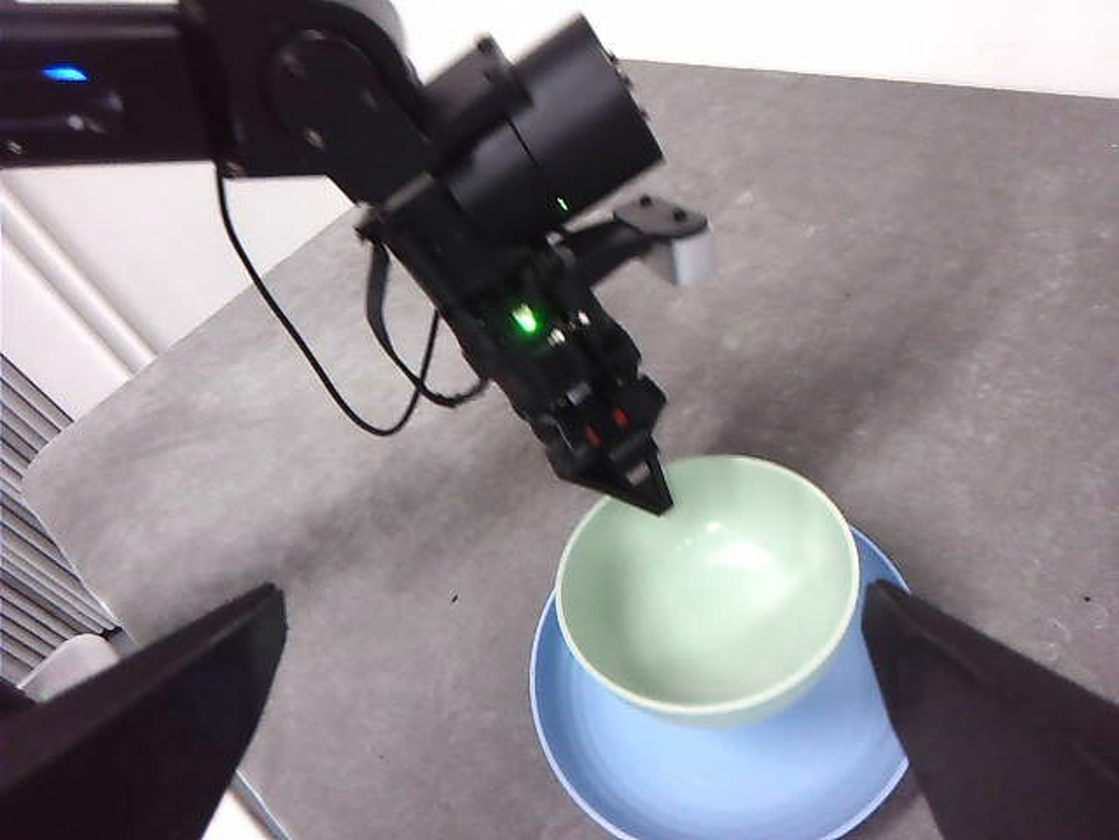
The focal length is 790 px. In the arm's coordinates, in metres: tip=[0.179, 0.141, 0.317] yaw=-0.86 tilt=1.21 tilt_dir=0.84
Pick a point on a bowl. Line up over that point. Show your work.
Bowl: at (707, 587)
Going straight down, the gripper lands: below the picture
Offset right in the picture ≈ -0.007 m
Offset up in the picture ≈ 0.163 m
Picture right, in the arm's axes = (cos(yaw), sin(yaw)) = (cos(-0.86), sin(-0.86)) = (0.652, -0.758)
Picture up, in the arm's axes = (-sin(yaw), cos(yaw)) = (0.758, 0.652)
Move = offset right × picture right + offset up × picture up = -0.007 × (0.652, -0.758) + 0.163 × (0.758, 0.652) = (0.119, 0.112) m
Goal = tip + move = (0.179, 0.141) + (0.119, 0.112) = (0.298, 0.253) m
Distance to move = √(0.119² + 0.112²) = 0.163 m
Already lined up (within 0.02 m)? 0.163 ≥ 0.02, so no
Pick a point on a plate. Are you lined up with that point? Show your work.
Plate: at (577, 742)
Going straight down, the gripper lands: below the picture
Offset right in the picture ≈ -0.088 m
Offset up in the picture ≈ 0.111 m
Picture right, in the arm's axes = (cos(yaw), sin(yaw)) = (cos(-0.86), sin(-0.86)) = (0.652, -0.758)
Picture up, in the arm's axes = (-sin(yaw), cos(yaw)) = (0.758, 0.652)
Move = offset right × picture right + offset up × picture up = -0.088 × (0.652, -0.758) + 0.111 × (0.758, 0.652) = (0.027, 0.139) m
Goal = tip + move = (0.179, 0.141) + (0.027, 0.139) = (0.206, 0.280) m
Distance to move = √(0.027² + 0.139²) = 0.142 m
Lined up (within 0.02 m)? 0.142 ≥ 0.02, so no
